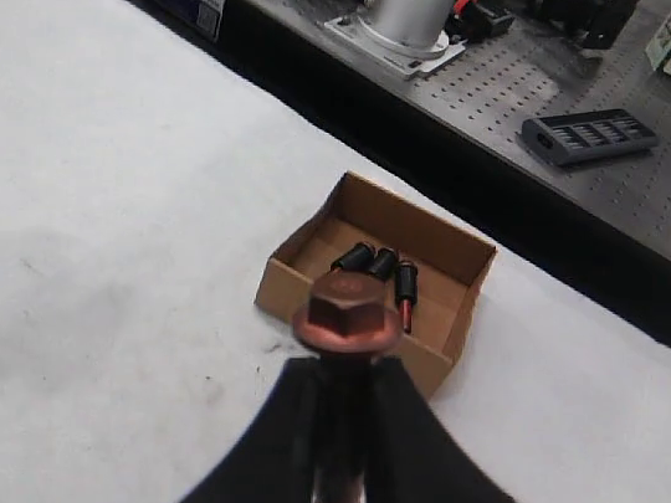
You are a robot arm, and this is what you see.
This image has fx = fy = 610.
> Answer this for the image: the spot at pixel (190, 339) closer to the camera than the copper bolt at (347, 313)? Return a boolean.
false
